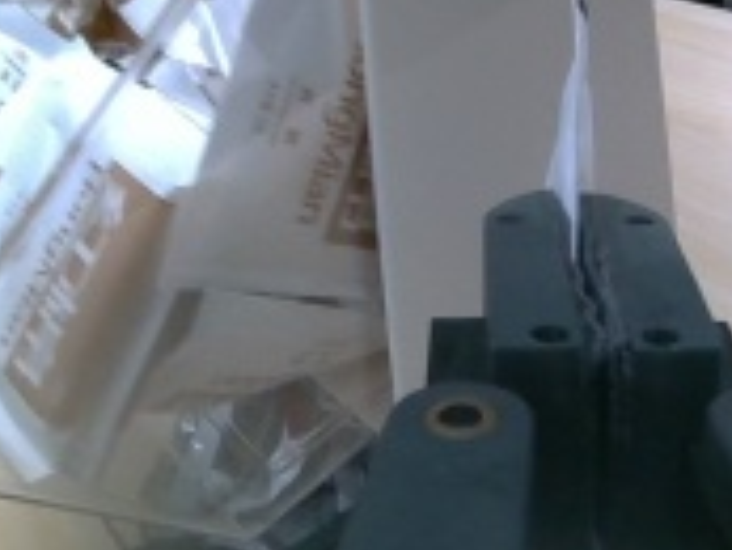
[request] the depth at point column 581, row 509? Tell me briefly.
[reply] The camera is separated from point column 581, row 509 by 8.3 cm.
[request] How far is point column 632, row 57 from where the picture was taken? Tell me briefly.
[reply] Relative to the camera, point column 632, row 57 sits at a depth of 19.5 cm.
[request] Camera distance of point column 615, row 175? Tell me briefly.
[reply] From the viewpoint of this photo, point column 615, row 175 is 20.8 cm away.
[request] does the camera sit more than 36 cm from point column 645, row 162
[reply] No
